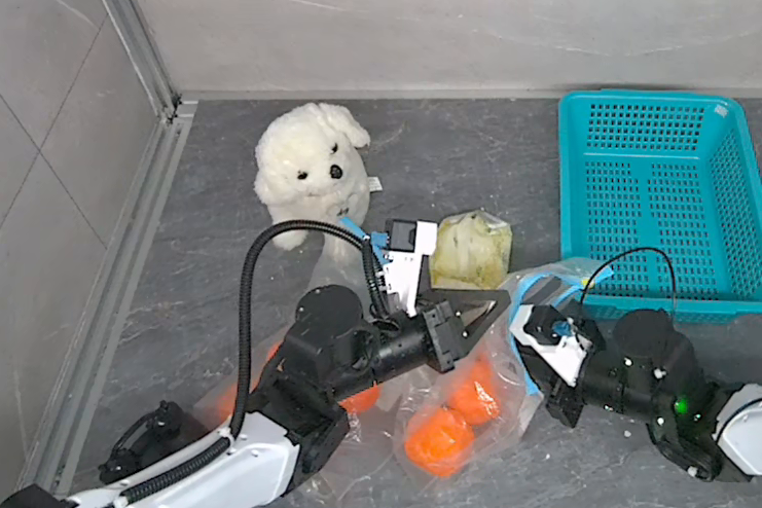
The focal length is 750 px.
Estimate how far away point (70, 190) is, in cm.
99.8
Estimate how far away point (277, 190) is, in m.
0.91
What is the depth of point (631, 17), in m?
1.15
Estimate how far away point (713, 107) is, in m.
1.09
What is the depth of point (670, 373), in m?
0.67
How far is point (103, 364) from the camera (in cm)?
96.0
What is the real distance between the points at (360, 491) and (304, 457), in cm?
24.5
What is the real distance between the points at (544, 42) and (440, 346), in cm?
63.7
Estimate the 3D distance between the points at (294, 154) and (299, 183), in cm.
4.0
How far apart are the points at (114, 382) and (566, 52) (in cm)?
79.0
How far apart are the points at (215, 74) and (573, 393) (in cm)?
80.7
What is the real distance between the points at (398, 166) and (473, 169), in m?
0.12
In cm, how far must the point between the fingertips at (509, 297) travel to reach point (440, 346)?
10.8
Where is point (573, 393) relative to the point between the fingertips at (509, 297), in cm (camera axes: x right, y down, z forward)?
6.6, 9.9, 0.6
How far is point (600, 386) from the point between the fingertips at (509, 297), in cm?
12.6
